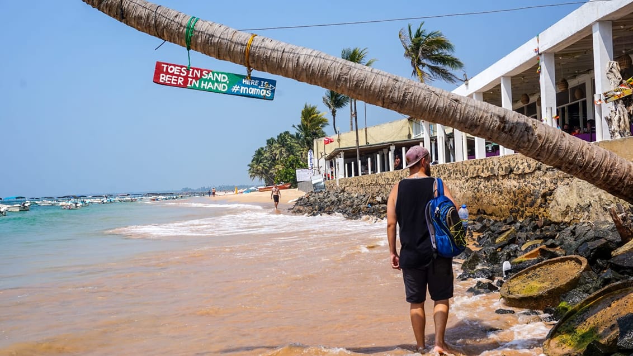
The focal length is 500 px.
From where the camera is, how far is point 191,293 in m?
7.78

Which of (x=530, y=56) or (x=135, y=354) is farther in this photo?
(x=530, y=56)

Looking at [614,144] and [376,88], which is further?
[614,144]

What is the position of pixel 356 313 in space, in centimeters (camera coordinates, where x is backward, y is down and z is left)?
(-600, 163, -48)

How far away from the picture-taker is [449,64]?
27.2 metres

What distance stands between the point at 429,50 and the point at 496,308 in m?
23.1

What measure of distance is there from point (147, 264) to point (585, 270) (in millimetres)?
9000

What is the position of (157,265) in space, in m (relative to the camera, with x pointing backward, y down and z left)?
(-10.92, 1.92, 3.47)

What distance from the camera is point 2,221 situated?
4356 centimetres

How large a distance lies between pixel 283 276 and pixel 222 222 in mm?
18099

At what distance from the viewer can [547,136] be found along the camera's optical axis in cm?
428

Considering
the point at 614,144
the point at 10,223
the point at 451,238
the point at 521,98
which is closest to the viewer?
the point at 451,238

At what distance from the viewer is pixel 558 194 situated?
9.33 m

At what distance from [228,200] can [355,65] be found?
223 feet

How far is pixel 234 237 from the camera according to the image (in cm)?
1652

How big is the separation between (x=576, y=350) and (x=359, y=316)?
8.36 ft

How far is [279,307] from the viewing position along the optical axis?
6559 mm

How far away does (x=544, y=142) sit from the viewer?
4281 mm

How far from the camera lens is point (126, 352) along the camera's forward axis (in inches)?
200

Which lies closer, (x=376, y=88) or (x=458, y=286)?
(x=376, y=88)

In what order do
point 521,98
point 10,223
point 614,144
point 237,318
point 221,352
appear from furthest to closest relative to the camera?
point 10,223 > point 521,98 > point 614,144 > point 237,318 > point 221,352

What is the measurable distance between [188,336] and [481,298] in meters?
3.46

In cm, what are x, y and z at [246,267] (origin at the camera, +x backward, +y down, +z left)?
(-981, 176, 138)
